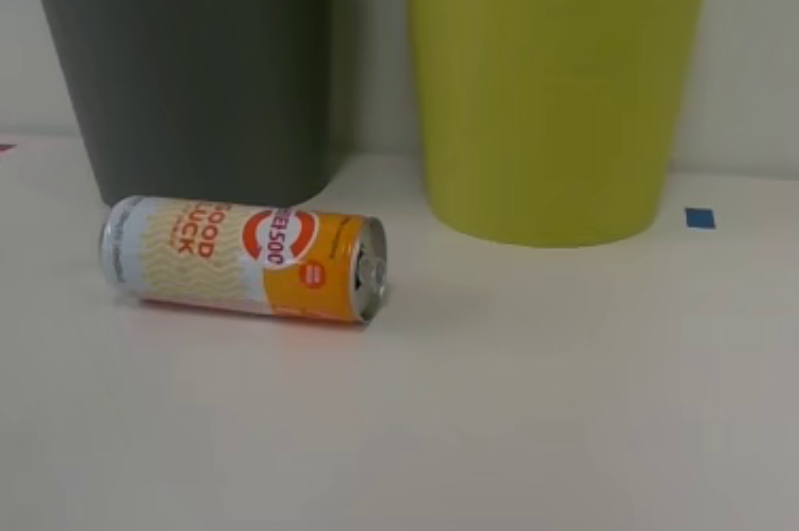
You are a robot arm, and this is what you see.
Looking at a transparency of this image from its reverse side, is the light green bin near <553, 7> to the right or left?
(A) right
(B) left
B
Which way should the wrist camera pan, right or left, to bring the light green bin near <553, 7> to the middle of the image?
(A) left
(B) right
B
